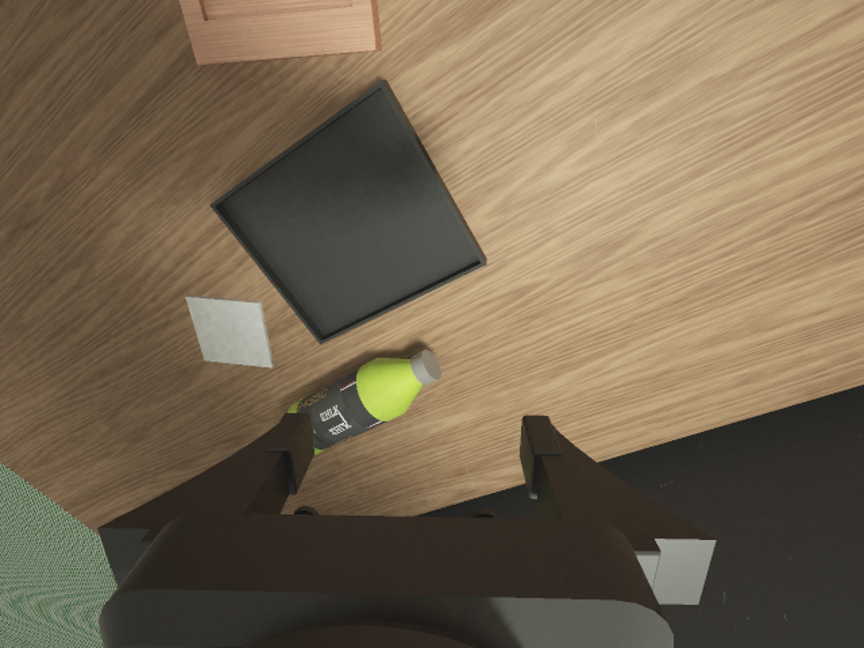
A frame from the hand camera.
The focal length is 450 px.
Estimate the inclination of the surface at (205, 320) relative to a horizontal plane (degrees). 0 degrees
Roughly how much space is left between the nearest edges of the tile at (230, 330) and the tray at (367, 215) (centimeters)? 3 centimeters
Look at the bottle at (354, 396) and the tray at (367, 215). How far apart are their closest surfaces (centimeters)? 4 centimeters
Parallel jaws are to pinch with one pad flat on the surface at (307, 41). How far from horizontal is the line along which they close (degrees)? 90 degrees
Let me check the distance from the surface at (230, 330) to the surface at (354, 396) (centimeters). 15 centimeters
